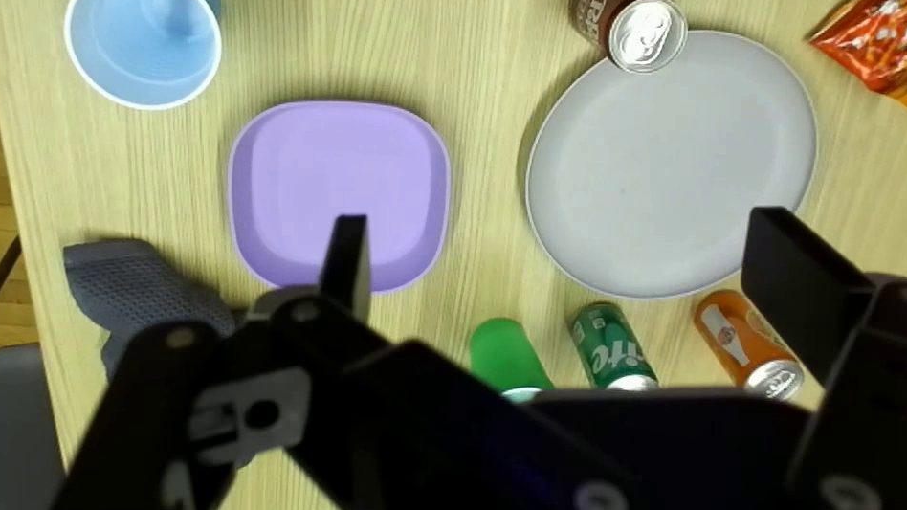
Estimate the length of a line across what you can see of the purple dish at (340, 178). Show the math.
True size ~ 18.9 cm
Opposite edges: (227, 187), (448, 202)
Size in the image = sqrt((448 - 227)**2 + (202 - 187)**2) = 222 px
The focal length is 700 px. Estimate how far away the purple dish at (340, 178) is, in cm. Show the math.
Depth = focal length * true size / size in the image = 700 * 18.9 / 222 = 59.6 cm
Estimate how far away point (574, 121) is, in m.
0.602
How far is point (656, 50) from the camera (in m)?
0.481
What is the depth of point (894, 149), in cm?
63.5
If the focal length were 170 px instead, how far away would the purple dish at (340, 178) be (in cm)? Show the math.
Depth = focal length * true size / size in the image = 170 * 18.9 / 222 = 14.5 cm
